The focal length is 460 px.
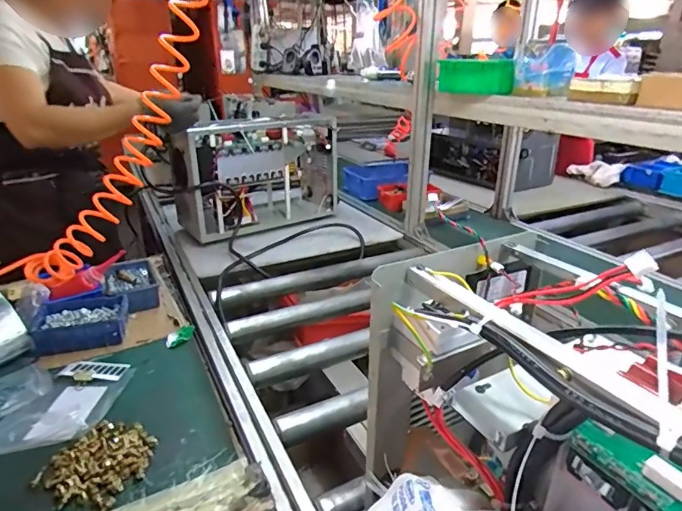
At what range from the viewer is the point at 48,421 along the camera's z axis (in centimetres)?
59.1

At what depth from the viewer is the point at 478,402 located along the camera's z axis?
342mm

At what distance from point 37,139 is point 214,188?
0.409 metres

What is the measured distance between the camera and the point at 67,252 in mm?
915

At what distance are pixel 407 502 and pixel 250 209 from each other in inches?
46.02

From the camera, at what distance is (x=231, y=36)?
2.429 m

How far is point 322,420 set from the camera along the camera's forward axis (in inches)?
27.02

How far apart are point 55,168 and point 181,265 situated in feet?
1.267

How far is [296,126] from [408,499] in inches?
48.17

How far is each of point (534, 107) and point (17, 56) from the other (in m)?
1.116

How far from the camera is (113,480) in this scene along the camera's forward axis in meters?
0.536

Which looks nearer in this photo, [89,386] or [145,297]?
[89,386]

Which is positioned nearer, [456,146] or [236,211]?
[236,211]

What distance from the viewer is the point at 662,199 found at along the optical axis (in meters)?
1.725

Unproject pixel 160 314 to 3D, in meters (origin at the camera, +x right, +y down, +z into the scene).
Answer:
(-0.350, 0.114, 0.890)

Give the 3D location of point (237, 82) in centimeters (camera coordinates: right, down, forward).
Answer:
(-56.0, -93.1, 247.5)

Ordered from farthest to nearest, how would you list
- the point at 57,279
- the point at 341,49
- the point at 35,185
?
the point at 341,49
the point at 35,185
the point at 57,279

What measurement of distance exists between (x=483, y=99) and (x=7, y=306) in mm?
1028

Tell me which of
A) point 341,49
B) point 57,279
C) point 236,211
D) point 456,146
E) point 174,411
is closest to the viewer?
point 174,411

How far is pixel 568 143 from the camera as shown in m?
2.041

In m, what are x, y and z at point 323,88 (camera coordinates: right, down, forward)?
(-0.070, -0.662, 1.817)

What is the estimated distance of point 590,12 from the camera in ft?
6.974

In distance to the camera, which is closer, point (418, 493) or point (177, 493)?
point (418, 493)
